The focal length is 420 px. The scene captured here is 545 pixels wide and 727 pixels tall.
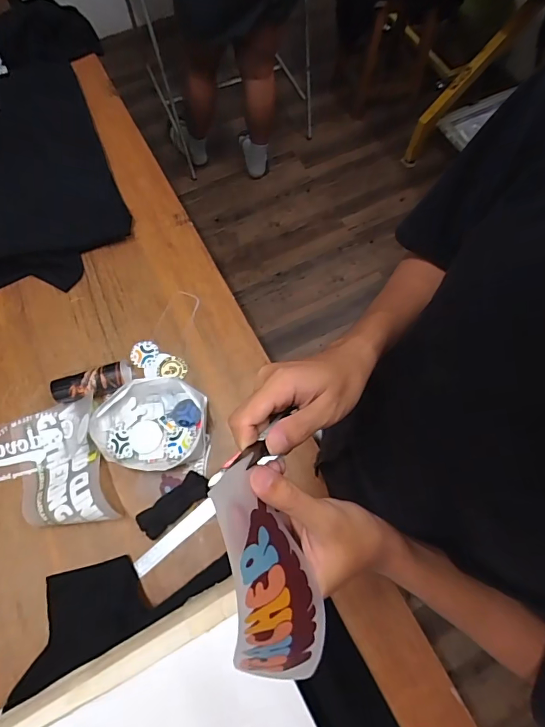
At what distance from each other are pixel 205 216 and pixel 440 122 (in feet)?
3.693

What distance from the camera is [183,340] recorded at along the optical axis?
84.5cm

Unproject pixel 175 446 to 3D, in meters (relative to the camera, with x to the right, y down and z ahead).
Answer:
(-0.174, 0.148, 0.754)

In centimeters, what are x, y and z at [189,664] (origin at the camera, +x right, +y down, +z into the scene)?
(-10.1, 36.7, 51.3)

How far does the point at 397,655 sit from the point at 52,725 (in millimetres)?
488

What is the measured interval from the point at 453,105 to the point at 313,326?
1.141m

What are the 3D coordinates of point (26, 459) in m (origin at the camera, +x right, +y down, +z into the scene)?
(-0.449, 0.176, 0.768)

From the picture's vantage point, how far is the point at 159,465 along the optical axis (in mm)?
732

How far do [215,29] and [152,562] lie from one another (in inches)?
61.47

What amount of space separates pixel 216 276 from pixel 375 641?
0.740 metres

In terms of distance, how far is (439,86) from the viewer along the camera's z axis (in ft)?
7.293

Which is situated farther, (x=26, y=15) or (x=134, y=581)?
(x=26, y=15)

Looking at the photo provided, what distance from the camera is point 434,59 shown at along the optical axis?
2113mm

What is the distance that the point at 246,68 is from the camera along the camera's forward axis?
5.260 ft

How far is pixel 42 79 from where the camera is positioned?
1.065 metres

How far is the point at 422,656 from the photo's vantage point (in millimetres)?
658

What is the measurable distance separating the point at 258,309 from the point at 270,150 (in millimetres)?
859

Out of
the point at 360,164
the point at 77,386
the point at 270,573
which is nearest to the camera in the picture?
the point at 270,573

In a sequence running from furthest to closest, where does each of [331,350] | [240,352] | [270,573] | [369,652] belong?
[240,352], [369,652], [331,350], [270,573]

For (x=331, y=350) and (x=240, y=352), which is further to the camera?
(x=240, y=352)

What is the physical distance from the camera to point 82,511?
684 mm

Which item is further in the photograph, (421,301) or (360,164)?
(360,164)

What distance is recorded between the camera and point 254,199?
1.921 m
